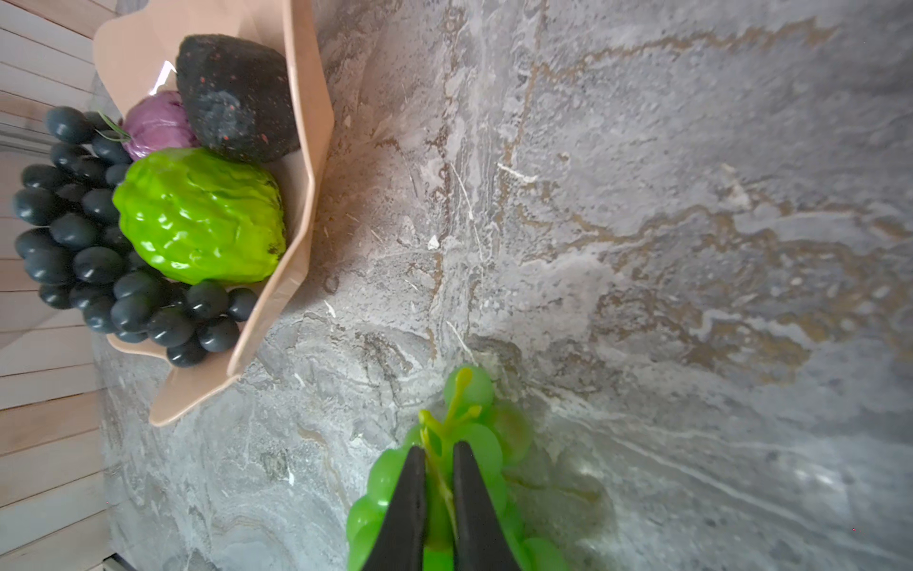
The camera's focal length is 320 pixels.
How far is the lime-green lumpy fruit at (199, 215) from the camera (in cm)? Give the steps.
Actual span ≈ 6.4 cm
Endpoints: (198, 148), (200, 280)
Apparent span = √((200 - 198)² + (280 - 148)²) = 132 px
Depth = focal length × actual span / apparent span = 320 × 6.4 / 132 = 15.5 cm
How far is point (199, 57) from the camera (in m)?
0.146
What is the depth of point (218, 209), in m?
0.156
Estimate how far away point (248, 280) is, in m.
0.180
